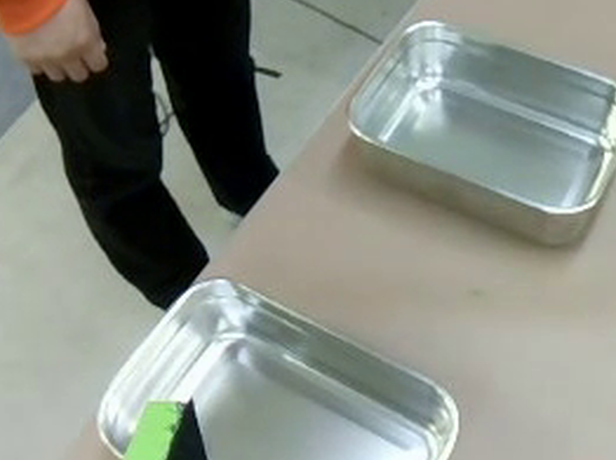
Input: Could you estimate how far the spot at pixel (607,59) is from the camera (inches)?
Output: ~25.7 in
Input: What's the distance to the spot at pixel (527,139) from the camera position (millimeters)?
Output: ~604 mm
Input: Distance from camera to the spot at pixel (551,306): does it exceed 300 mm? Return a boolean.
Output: true
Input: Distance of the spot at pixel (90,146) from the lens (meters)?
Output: ~1.108 m
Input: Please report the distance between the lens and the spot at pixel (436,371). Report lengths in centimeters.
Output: ~52.1 cm
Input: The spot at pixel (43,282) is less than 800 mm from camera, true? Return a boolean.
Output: false
